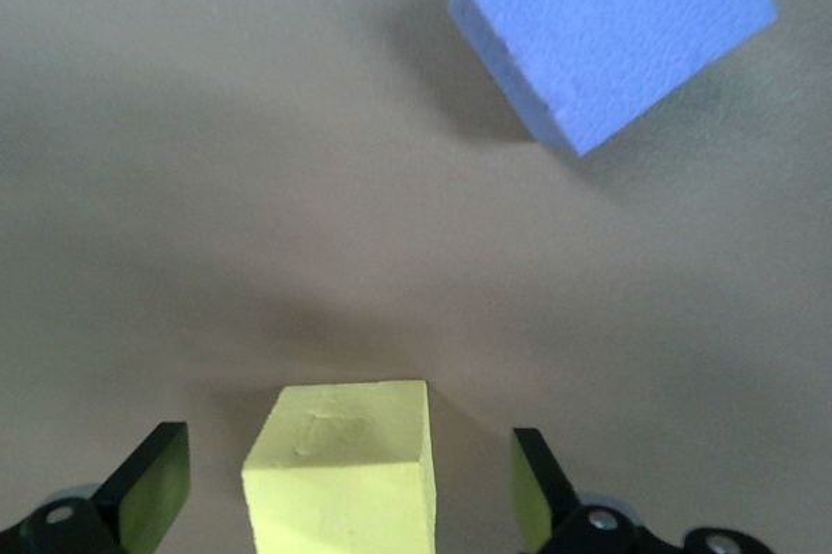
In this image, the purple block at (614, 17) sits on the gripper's right.
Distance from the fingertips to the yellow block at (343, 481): 11 millimetres.
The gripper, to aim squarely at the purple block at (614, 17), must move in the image up.
